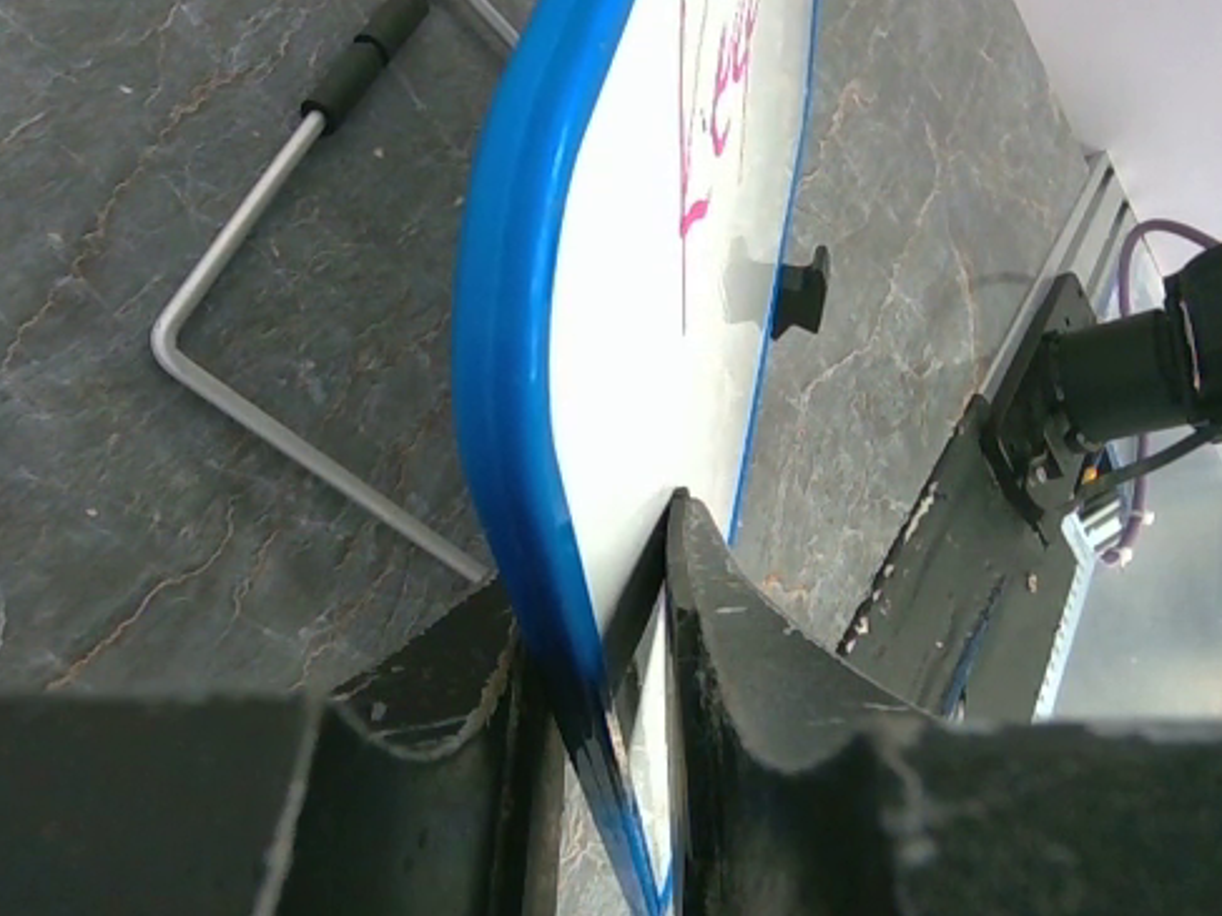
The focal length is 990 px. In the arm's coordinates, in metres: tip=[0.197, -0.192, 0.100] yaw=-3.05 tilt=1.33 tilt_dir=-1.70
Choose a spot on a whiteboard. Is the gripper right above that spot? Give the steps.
Whiteboard: pixel (626, 224)
Spot straight below the gripper: (324, 604)
Gap right in the picture ≈ -0.049 m (measured parallel to the ground, though from here the point appears right of the landing spot)
Gap up in the picture ≈ 0.007 m
Picture right, in the arm's axes = (cos(yaw), sin(yaw)) = (cos(-3.05), sin(-3.05)) = (-0.996, -0.091)
Picture up, in the arm's axes = (-sin(yaw), cos(yaw)) = (0.091, -0.996)
Move = gap right × picture right + gap up × picture up = -0.049 × (-0.996, -0.091) + 0.007 × (0.091, -0.996) = (0.049, -0.003) m
Target = tip + move = (0.197, -0.192) + (0.049, -0.003) = (0.246, -0.195) m
Distance to move = √(0.049² + (-0.003)²) = 0.049 m
Lined up (within 0.02 m)? 0.049 ≥ 0.02, so no
